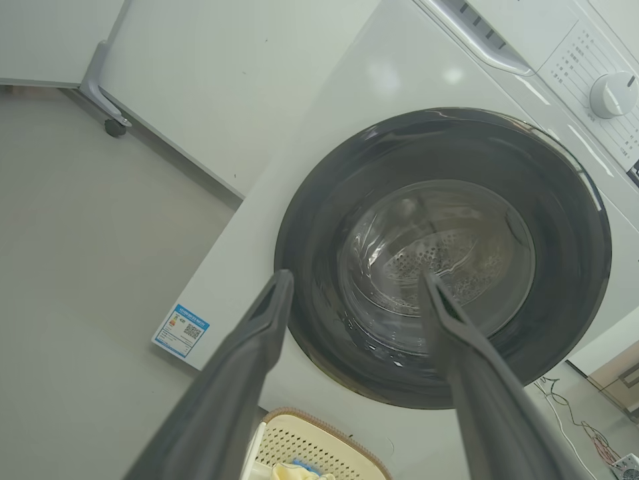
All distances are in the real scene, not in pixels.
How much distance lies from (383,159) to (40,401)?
1.901ft

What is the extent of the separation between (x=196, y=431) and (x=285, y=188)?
0.42 metres

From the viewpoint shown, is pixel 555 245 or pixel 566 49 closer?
pixel 566 49

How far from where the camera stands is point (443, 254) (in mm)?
511

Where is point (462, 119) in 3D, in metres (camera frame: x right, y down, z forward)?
(0.171, -0.145, 0.376)

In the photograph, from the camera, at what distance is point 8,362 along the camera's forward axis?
0.49 meters

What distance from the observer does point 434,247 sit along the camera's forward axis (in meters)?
0.51

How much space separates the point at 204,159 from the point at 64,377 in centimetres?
78.7

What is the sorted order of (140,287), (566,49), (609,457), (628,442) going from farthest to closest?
(628,442) > (609,457) > (140,287) > (566,49)

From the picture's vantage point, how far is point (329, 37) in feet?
3.08

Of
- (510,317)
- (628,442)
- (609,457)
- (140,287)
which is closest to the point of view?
(510,317)

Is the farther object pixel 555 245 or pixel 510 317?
pixel 510 317

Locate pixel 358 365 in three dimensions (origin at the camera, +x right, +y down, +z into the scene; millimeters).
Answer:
(63, 204, 531)

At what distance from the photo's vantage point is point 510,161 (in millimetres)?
394

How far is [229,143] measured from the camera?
1109 mm

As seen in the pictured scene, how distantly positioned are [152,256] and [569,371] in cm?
347.7

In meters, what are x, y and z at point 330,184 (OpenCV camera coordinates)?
(0.015, -0.073, 0.435)

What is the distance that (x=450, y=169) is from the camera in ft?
1.38

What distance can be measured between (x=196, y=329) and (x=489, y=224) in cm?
50.9

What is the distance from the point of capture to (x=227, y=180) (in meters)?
1.16

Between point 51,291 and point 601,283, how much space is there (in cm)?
88.2

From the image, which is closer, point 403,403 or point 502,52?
point 502,52

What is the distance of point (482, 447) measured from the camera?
5.9cm
